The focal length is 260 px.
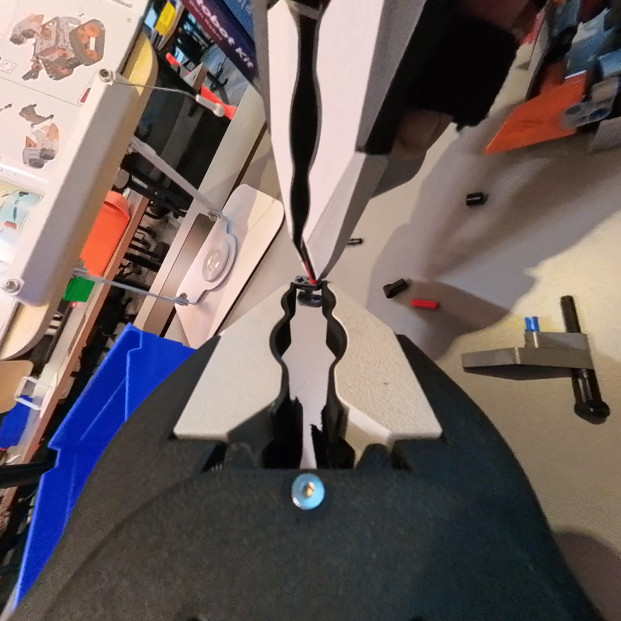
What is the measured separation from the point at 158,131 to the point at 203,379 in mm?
1483

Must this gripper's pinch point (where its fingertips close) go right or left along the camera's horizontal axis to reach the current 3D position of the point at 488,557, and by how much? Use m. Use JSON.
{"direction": "right", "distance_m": 0.028}

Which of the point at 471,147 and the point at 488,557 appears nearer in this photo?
the point at 488,557

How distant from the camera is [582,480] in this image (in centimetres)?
11.0

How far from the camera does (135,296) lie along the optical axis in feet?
8.899

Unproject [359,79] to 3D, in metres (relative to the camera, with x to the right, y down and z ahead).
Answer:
(0.014, -0.065, 0.074)

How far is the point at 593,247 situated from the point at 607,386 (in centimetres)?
6.6

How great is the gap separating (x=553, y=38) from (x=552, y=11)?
2.2cm

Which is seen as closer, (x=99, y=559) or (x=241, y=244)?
(x=99, y=559)

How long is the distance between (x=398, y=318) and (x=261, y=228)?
8.55 inches

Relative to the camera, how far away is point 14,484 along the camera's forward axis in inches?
25.28

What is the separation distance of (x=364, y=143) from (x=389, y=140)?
0.034 feet

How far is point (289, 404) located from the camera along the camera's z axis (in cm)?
22.2

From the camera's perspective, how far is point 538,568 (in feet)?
0.142

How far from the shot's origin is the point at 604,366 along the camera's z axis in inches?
4.52

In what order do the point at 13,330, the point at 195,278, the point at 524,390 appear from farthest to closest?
the point at 195,278, the point at 13,330, the point at 524,390

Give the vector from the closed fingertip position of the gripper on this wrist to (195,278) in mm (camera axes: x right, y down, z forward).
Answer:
(-180, -35, 256)

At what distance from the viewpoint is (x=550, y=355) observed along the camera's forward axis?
0.117 metres

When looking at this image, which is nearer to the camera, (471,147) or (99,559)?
(99,559)

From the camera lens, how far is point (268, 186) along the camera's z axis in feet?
1.158

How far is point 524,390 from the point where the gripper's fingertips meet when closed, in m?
0.122

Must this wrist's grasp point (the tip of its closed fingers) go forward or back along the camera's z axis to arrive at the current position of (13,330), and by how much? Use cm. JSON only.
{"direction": "forward", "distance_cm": 7.2}

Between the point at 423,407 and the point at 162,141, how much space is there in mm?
1513

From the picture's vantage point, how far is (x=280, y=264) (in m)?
0.288

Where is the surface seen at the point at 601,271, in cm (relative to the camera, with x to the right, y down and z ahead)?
(13.8, -1.9, 12.4)

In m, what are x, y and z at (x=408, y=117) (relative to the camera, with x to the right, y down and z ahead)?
(0.033, -0.064, 0.087)

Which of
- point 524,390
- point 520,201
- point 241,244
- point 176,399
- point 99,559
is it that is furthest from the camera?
point 241,244
